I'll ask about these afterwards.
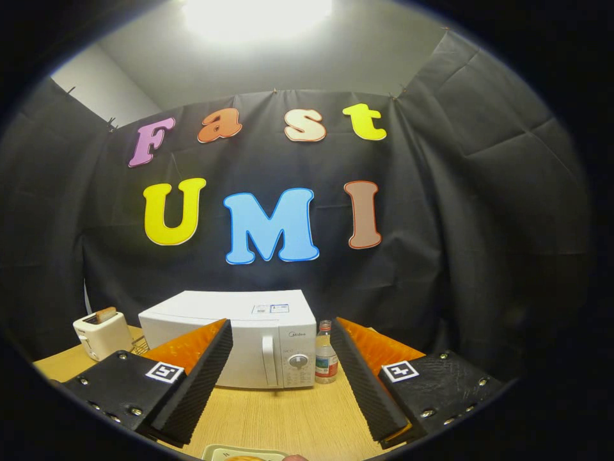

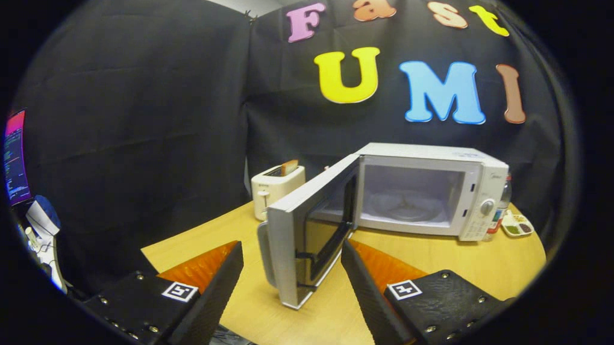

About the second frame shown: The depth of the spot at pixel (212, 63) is 31in.
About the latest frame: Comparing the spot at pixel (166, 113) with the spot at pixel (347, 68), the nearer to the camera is the spot at pixel (166, 113).
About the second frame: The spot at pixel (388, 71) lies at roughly 27in from the camera.
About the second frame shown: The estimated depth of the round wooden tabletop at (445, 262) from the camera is 12in.
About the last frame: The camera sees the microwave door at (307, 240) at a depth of 9in.
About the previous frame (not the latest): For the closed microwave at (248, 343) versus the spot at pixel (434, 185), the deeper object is the spot at pixel (434, 185).
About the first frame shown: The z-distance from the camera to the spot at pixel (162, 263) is 27in.
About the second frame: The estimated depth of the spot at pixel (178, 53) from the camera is 24in.
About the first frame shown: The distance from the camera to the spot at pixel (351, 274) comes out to 30in.
